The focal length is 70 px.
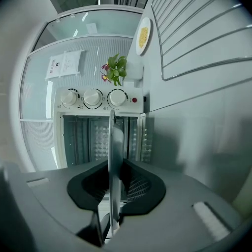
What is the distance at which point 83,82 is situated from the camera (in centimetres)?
62.1

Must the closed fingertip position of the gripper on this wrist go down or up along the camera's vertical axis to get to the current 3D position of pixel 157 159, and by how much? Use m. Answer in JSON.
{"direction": "down", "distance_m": 0.027}

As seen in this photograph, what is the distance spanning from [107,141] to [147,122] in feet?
0.941

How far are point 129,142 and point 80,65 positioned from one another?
0.913 m

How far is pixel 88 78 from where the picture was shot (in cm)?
62.4

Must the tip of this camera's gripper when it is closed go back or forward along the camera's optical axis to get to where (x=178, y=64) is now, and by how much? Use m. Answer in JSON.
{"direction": "back", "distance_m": 0.018}

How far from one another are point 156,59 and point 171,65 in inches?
2.68

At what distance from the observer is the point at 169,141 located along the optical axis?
0.418ft

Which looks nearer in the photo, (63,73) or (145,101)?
(145,101)

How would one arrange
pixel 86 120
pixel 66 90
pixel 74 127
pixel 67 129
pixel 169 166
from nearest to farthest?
pixel 169 166
pixel 66 90
pixel 67 129
pixel 74 127
pixel 86 120

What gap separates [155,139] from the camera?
0.172m

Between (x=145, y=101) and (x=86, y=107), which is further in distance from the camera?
(x=145, y=101)

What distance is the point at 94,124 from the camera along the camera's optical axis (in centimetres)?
39.9

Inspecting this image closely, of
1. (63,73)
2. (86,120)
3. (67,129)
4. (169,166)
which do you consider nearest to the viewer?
(169,166)

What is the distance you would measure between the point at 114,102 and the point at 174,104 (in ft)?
0.400

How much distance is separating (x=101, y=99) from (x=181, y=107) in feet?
0.544

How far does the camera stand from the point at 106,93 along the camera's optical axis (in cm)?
17.0

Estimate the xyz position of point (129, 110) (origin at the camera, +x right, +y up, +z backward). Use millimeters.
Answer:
(9, 38, -184)

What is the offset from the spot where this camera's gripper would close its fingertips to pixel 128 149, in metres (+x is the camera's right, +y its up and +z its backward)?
(0.027, -0.031, -0.152)

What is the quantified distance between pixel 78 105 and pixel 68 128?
0.286 ft

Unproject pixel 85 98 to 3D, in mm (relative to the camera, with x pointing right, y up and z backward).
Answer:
(-90, 62, -147)

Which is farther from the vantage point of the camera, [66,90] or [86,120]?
[86,120]

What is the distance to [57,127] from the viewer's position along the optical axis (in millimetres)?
151

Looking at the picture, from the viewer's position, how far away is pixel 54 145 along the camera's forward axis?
150 millimetres

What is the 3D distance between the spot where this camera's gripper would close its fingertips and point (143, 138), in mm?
94

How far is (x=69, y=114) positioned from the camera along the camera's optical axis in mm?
161

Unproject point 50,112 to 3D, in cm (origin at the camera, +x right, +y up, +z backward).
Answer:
(-86.4, 15.2, -60.4)
